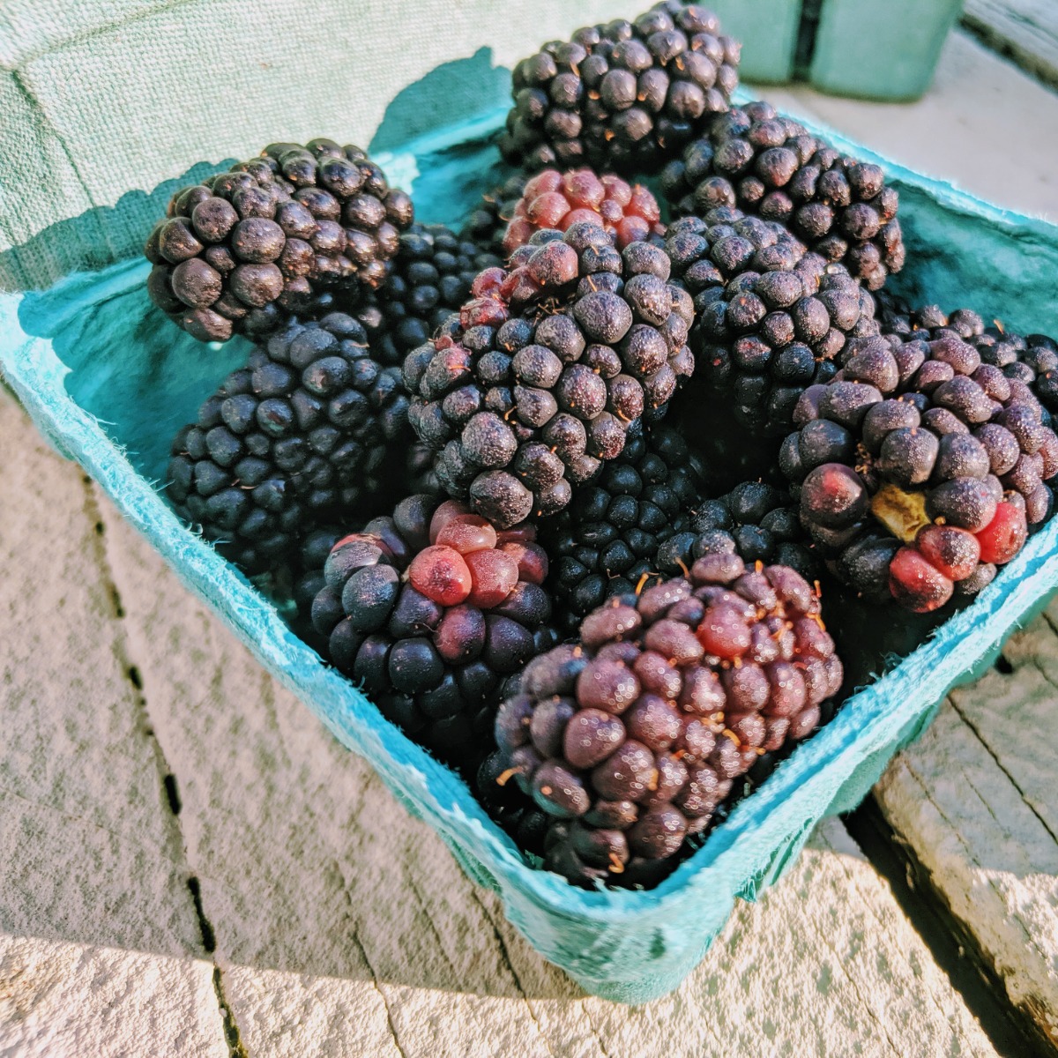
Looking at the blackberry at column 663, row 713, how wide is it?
1.8 centimetres
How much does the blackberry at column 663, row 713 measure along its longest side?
2.9 centimetres
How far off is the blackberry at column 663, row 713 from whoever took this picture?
9.3 centimetres
